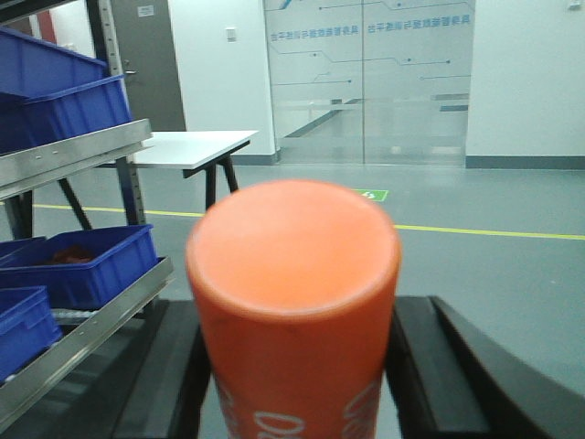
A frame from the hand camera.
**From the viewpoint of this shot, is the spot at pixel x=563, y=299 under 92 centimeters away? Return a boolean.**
False

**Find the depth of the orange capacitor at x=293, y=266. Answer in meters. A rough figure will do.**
~0.08 meters

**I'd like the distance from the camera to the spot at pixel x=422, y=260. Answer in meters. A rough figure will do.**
~2.60 meters

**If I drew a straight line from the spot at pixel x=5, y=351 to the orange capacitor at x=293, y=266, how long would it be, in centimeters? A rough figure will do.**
~122 centimeters

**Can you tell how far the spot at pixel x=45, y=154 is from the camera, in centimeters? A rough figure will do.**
~110 centimeters

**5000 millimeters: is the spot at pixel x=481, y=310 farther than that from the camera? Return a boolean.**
False

